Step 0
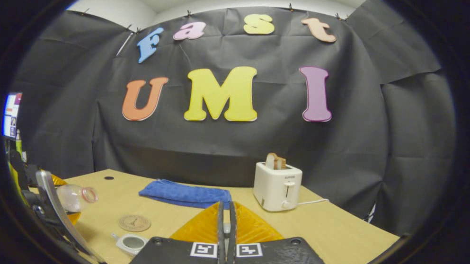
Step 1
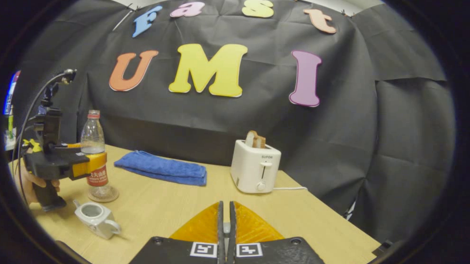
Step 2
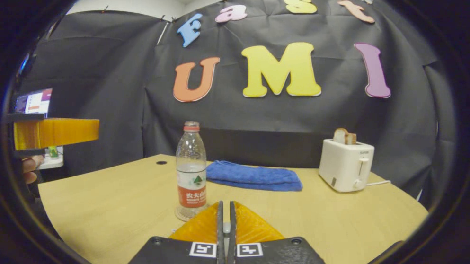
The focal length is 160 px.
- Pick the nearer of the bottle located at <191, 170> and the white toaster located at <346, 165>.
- The bottle
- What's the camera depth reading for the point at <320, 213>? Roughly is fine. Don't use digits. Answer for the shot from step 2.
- Twenty-eight centimetres
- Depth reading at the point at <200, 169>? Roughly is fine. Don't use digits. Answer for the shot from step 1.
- Fifty-six centimetres
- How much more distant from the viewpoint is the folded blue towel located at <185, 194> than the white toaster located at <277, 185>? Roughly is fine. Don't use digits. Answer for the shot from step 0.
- Nine centimetres
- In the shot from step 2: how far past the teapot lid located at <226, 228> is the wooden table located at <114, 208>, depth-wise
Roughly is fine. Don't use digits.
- Sixteen centimetres
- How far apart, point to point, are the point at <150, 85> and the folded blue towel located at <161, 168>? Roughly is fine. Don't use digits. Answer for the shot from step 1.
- Forty-seven centimetres
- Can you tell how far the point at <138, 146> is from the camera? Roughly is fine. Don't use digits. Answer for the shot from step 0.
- Sixty-nine centimetres
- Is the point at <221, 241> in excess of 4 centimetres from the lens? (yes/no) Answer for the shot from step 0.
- Yes
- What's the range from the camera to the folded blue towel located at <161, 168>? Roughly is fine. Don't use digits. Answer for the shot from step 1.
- Forty-nine centimetres
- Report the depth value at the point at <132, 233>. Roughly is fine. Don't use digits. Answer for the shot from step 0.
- Twenty-two centimetres
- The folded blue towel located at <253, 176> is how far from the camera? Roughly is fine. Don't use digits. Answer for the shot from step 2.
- Fifty centimetres
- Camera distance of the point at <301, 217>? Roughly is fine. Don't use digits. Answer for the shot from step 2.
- Twenty-seven centimetres
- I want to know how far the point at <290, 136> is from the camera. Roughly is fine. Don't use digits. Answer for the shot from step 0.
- Sixty-three centimetres
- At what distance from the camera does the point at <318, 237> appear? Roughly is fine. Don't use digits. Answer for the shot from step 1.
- Twenty-two centimetres
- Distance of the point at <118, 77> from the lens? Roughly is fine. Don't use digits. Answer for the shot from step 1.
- Sixty-three centimetres
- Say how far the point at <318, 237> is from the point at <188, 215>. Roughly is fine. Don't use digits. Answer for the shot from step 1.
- Thirty centimetres
